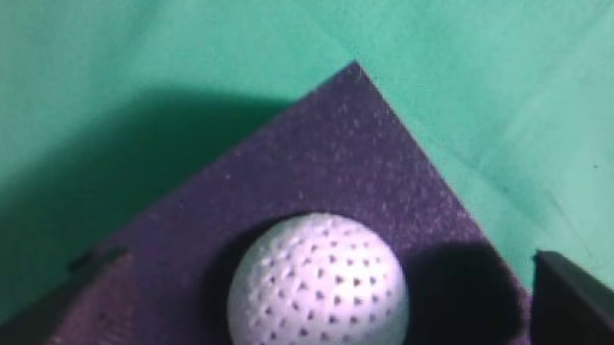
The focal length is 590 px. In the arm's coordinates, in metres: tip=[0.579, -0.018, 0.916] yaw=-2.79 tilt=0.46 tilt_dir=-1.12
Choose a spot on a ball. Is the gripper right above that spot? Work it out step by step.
Ball: pixel (319, 308)
Where the gripper would land: (328, 240)
Offset right in the picture ≈ -0.002 m
Offset up in the picture ≈ -0.014 m
Picture right, in the arm's axes = (cos(yaw), sin(yaw)) = (cos(-2.79), sin(-2.79)) = (-0.939, -0.344)
Picture up, in the arm's axes = (-sin(yaw), cos(yaw)) = (0.344, -0.939)
Move = offset right × picture right + offset up × picture up = -0.002 × (-0.939, -0.344) + (-0.014) × (0.344, -0.939) = (-0.003, 0.014) m
Goal = tip + move = (0.579, -0.018) + (-0.003, 0.014) = (0.576, -0.004) m
Distance to move = √((-0.003)² + 0.014²) = 0.014 m
Lined up (within 0.02 m)? 0.014 < 0.02, so yes
